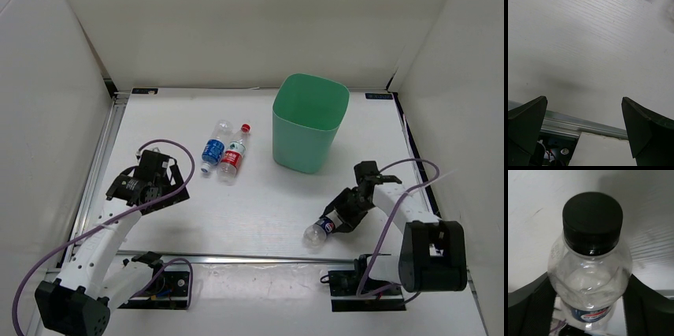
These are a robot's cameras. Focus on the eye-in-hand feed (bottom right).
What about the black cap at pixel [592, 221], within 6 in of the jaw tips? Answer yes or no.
yes
